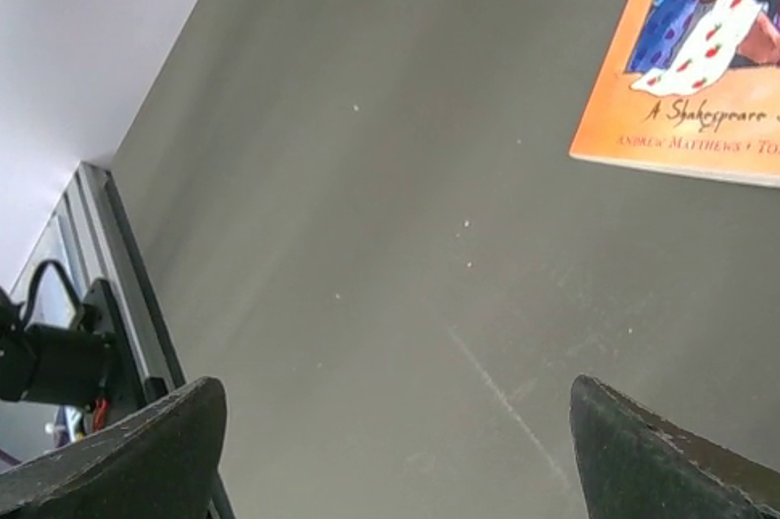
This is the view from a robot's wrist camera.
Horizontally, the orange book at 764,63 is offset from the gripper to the right.
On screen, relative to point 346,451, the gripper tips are higher.
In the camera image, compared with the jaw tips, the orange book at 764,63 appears higher.
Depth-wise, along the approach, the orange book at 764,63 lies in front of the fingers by 4.8 in.
